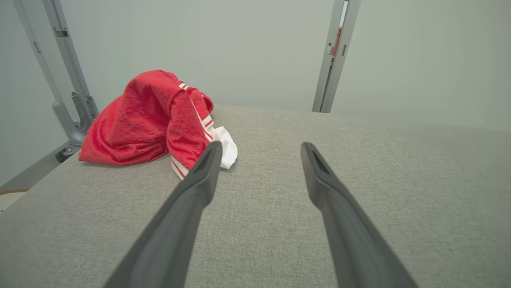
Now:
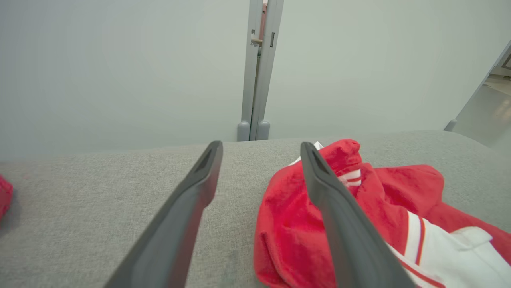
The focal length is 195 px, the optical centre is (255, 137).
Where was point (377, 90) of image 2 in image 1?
[439, 93]
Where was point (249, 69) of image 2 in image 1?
[324, 71]
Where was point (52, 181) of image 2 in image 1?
[224, 110]
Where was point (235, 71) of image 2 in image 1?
[313, 72]
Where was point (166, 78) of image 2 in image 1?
[265, 75]
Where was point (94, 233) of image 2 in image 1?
[251, 126]
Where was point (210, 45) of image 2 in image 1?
[298, 54]
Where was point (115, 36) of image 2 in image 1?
[241, 47]
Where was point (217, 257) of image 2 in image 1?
[308, 139]
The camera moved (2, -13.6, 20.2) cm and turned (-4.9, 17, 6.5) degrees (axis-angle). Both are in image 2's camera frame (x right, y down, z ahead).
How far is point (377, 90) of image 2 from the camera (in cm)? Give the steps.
In image 1: (439, 93)
Lens distortion: too large to triangulate
Depth by eye ~ 65.3 cm
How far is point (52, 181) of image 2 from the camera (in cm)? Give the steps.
In image 1: (224, 110)
Lens distortion: too large to triangulate
Depth by eye ~ 21.3 cm
